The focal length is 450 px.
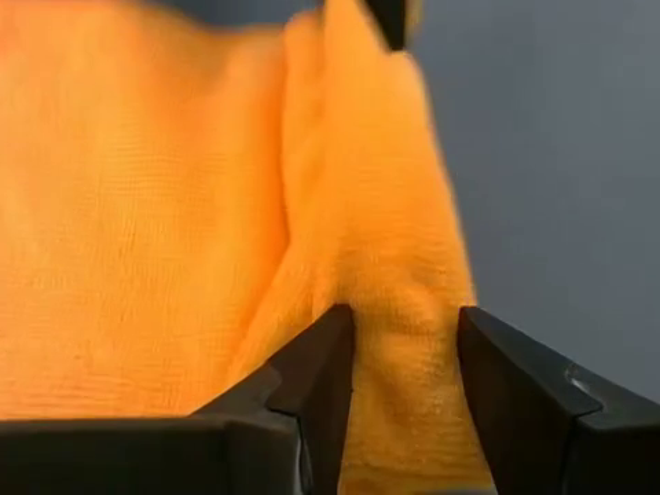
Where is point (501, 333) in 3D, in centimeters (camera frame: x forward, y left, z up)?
(8.6, -3.4, -1.7)

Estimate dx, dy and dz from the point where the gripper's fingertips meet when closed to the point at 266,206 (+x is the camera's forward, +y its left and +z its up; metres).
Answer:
(0.027, 0.037, 0.032)

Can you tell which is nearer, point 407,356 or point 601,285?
point 407,356

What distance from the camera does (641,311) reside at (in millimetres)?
150

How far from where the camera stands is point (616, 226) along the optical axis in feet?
0.552

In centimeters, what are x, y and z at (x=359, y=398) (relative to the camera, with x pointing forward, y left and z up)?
(10.4, -0.7, -3.5)

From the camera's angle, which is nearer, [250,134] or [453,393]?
[453,393]

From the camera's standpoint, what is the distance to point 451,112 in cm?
18.5

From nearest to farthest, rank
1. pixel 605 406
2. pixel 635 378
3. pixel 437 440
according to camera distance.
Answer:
pixel 605 406 → pixel 437 440 → pixel 635 378

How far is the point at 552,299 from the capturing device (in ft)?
0.487

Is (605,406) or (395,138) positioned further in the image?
(395,138)

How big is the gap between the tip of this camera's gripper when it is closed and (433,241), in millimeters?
23

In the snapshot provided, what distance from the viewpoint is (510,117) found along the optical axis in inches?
7.45

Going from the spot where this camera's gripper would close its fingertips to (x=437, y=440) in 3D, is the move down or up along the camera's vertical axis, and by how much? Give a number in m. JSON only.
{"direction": "down", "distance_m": 0.024}

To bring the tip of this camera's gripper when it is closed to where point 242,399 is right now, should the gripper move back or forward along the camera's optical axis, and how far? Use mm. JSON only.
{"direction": "back", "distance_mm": 44}

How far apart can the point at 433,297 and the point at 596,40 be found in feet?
0.659

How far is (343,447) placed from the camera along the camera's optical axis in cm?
9.6

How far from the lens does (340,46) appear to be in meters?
0.130

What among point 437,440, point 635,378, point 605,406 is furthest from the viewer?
point 635,378

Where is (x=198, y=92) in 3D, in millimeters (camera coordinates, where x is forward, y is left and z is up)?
(158, 45, 53)

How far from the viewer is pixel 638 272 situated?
15.8 cm

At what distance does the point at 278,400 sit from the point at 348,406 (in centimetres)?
4.3

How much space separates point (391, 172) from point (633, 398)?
0.239ft

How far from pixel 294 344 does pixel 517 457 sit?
0.043 m

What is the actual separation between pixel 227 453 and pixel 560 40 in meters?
0.251

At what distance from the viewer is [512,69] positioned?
0.204m

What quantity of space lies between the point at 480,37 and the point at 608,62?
0.069 m
